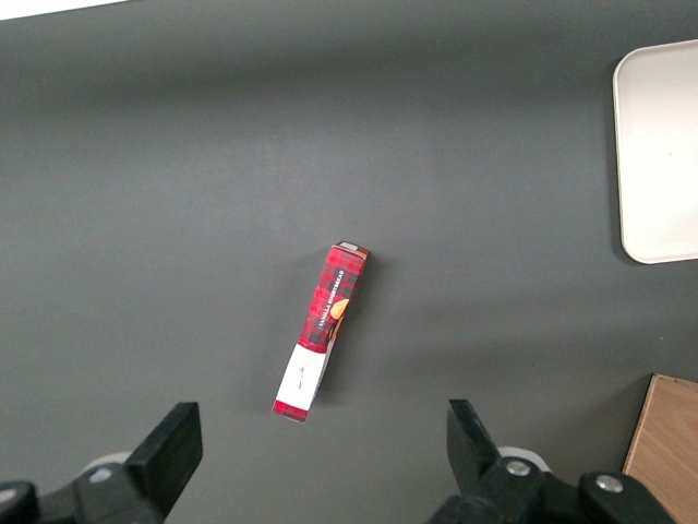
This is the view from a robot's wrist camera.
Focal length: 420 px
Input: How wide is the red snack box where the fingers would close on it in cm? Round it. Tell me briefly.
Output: I'd put it at 4 centimetres.
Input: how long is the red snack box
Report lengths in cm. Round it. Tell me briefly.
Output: Probably 22 centimetres.
